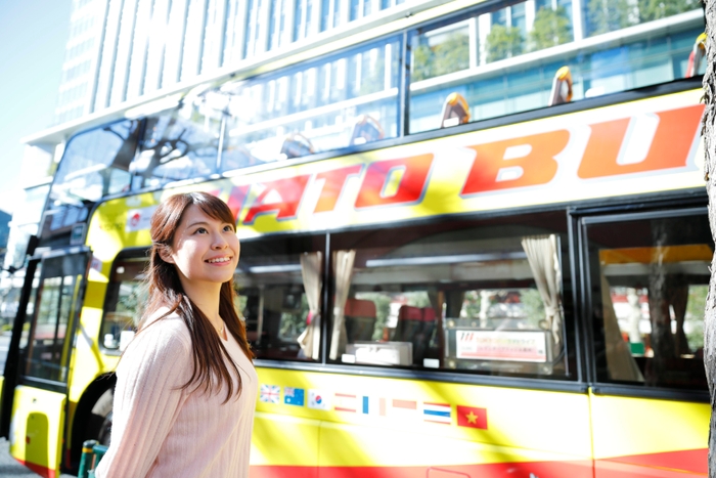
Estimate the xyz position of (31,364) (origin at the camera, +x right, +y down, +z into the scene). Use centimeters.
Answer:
(-304, 117, 438)

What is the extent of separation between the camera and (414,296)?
13.4 ft

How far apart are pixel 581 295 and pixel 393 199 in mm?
1168

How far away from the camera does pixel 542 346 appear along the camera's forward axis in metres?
2.45

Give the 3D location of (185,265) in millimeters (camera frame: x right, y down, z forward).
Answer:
(-412, 64, 1126)

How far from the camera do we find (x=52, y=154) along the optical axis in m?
7.72

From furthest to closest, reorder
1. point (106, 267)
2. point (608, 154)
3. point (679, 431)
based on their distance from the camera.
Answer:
point (106, 267) → point (608, 154) → point (679, 431)

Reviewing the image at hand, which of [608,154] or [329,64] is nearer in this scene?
[608,154]

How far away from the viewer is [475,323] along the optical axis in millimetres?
2852

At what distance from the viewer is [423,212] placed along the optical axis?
2750 mm

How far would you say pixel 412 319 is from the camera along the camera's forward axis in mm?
3432

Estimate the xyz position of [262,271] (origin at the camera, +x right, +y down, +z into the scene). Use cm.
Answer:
(-76, 26, 373)

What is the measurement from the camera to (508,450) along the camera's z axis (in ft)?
7.37

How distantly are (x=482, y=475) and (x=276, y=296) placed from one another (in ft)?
7.38

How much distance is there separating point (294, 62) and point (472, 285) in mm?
2264

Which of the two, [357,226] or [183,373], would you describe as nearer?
[183,373]

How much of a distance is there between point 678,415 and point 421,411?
1.15 m

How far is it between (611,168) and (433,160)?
95cm

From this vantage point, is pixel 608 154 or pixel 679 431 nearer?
pixel 679 431

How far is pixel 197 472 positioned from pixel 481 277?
2835 mm

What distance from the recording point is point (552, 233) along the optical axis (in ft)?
8.18

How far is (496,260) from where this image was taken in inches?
110

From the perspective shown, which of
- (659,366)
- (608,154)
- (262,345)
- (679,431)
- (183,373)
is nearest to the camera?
(183,373)
